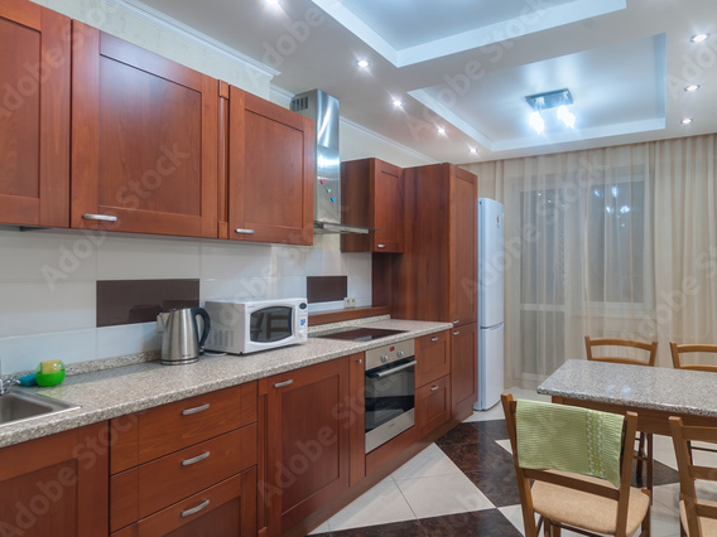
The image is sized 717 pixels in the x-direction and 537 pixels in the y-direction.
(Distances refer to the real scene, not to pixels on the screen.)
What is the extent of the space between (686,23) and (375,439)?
2.91 metres

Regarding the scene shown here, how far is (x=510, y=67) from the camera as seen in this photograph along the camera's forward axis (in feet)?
9.51

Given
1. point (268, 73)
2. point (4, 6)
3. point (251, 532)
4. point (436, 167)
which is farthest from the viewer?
point (436, 167)

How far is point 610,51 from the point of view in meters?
2.79

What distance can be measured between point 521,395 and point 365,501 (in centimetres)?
267

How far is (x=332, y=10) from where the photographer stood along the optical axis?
2306 mm

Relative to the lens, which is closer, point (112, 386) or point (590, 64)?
point (112, 386)

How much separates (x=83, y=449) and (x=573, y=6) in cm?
289

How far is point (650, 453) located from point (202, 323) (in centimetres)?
244

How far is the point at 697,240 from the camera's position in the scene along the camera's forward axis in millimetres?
4051

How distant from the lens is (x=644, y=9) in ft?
6.90

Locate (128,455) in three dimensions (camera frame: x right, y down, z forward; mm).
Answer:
(-770, 637, 1608)

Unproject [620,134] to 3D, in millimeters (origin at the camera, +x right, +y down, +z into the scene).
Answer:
(2545, -1295, 4139)

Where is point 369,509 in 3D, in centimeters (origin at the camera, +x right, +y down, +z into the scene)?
(8, 140, 262)

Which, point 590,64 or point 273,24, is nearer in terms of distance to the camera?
point 273,24

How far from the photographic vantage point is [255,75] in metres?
2.93

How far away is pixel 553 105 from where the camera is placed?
3627 mm

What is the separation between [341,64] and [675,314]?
12.6 feet

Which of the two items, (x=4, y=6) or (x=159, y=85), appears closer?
(x=4, y=6)

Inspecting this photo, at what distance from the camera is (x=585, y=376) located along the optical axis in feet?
7.15

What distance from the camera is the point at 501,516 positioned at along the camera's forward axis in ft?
8.10

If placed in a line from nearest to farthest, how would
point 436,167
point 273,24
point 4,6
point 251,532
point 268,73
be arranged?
1. point 4,6
2. point 251,532
3. point 273,24
4. point 268,73
5. point 436,167

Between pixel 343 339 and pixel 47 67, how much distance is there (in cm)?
205
